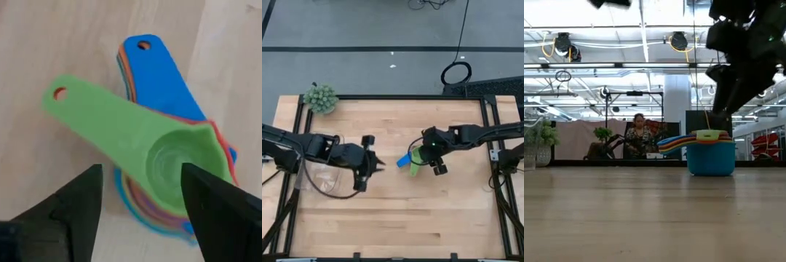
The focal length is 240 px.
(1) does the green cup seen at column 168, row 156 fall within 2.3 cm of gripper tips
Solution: No
